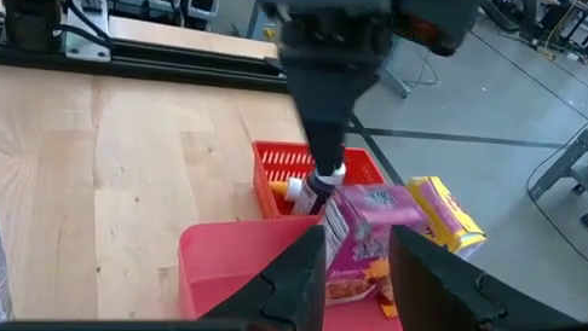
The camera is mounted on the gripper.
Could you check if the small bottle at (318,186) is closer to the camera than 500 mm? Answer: Yes.
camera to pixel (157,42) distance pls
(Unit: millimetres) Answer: 624 mm.
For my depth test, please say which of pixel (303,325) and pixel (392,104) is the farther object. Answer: Pixel (392,104).
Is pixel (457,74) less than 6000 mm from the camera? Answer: Yes.
